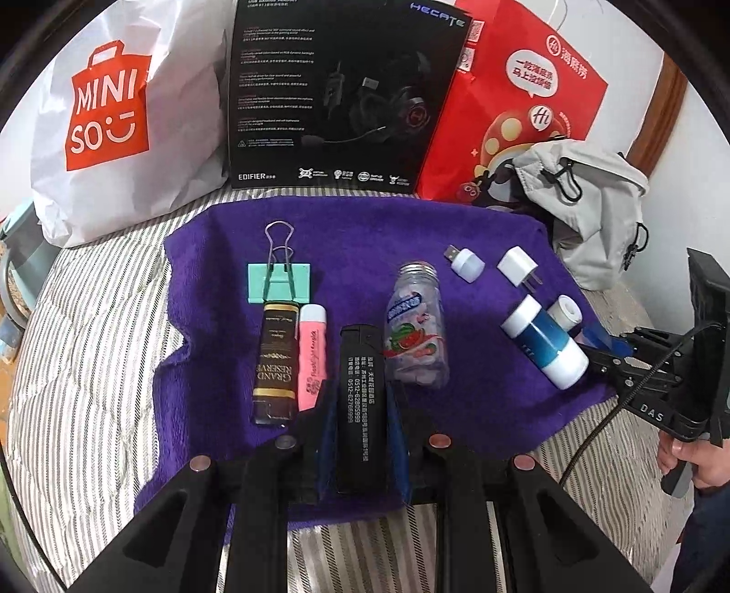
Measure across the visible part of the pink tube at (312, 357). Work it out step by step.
Physical size ≈ 1.6 cm
Edge pixels: (298, 357), (326, 357)
Size in the image = 326 - 298 = 28 px
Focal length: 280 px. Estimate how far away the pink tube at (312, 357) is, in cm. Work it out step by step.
Depth = focal length · physical size / size in the image = 280 · 1.6 / 28 = 16.0 cm
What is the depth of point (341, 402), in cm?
11.3
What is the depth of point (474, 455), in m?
0.070
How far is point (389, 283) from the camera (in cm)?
21.1
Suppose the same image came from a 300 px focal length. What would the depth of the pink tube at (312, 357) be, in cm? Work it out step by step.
Depth = focal length · physical size / size in the image = 300 · 1.6 / 28 = 17.1 cm
